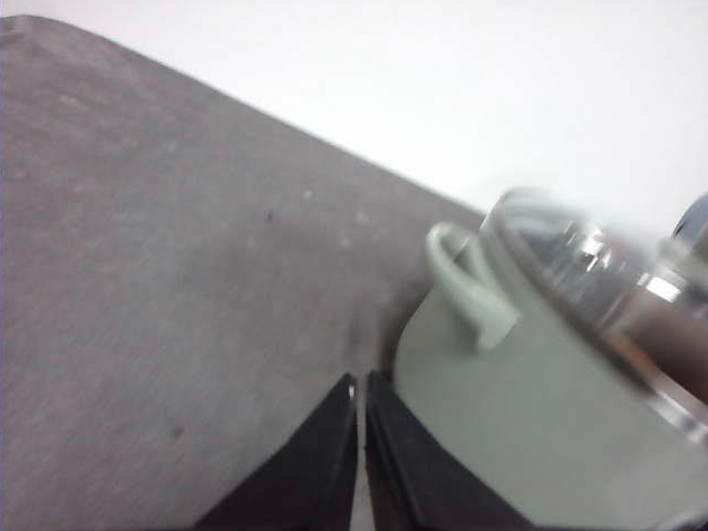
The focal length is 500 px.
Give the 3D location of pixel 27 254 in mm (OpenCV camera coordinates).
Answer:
(-195, -6, 309)

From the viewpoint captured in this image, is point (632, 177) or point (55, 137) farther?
point (632, 177)

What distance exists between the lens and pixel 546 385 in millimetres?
220

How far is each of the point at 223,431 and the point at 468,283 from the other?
14.8 centimetres

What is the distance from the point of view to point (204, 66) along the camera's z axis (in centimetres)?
70.1

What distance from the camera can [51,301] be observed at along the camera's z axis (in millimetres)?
288

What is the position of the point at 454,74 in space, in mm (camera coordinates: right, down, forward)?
(136, -260, 686)

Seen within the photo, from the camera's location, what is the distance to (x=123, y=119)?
0.51 metres

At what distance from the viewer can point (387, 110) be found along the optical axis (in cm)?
71.8

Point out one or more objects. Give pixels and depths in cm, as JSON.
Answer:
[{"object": "steamer", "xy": [533, 399], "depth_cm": 22.4}]

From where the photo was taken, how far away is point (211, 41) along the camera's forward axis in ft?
2.24

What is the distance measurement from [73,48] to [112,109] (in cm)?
16.0

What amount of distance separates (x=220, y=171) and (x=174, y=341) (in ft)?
0.83

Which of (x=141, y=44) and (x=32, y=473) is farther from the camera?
(x=141, y=44)

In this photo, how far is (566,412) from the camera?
21.4 centimetres

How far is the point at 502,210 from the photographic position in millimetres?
284

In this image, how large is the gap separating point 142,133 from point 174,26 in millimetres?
252

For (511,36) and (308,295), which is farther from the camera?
(511,36)
